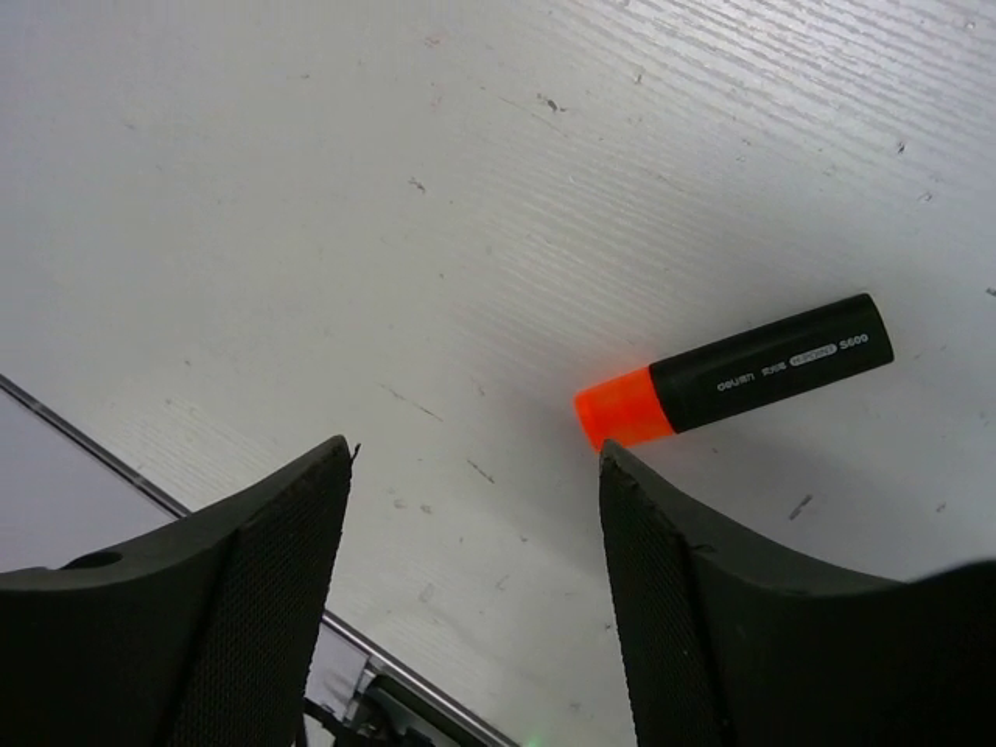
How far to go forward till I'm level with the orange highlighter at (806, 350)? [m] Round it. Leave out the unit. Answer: 0.05
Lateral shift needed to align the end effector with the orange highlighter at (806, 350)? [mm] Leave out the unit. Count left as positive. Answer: -105
